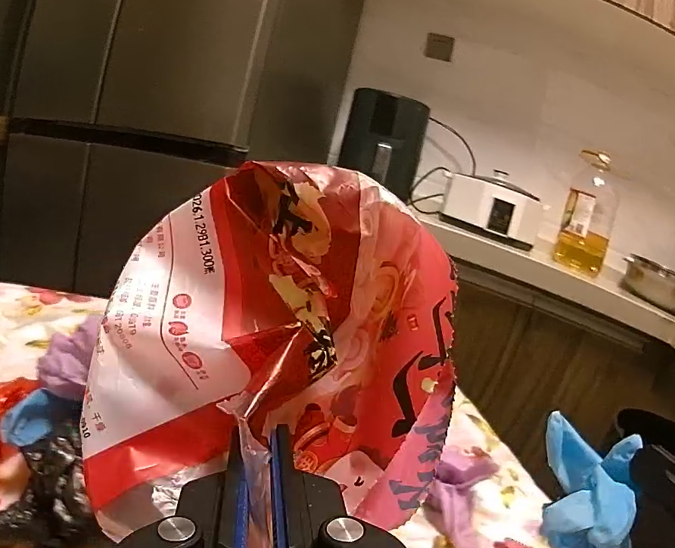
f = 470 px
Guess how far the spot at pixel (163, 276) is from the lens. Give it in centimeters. Roughly 13.9 cm from the viewpoint.
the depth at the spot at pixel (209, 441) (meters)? The depth is 0.115 m.
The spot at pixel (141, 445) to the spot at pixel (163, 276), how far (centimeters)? Roughly 5.4 cm.
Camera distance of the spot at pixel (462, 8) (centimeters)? Estimated at 131.8 cm.
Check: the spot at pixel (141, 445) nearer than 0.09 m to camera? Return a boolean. False
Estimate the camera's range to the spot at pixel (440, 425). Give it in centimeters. Around 12.9 cm.
